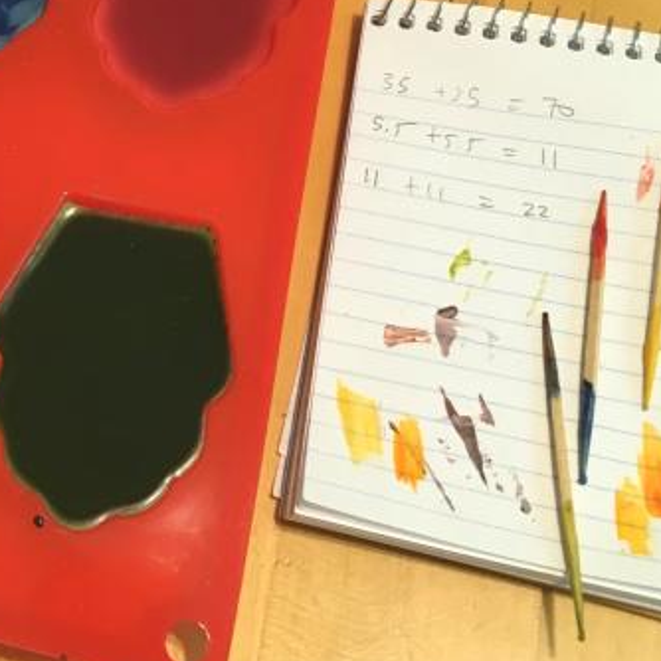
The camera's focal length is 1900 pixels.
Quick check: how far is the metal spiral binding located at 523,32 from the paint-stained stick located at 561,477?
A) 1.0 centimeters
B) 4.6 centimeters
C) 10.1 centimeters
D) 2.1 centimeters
C
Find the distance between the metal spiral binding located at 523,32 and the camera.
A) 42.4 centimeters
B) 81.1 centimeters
A
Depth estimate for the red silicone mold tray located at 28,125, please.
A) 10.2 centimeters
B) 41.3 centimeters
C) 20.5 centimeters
B
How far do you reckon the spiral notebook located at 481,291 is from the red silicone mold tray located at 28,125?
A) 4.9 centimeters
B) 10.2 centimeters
B
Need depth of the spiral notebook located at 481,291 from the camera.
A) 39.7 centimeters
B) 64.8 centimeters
A
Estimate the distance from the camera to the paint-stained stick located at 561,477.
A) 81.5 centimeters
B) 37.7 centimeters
B
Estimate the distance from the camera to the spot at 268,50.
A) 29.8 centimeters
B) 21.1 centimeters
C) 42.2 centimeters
C
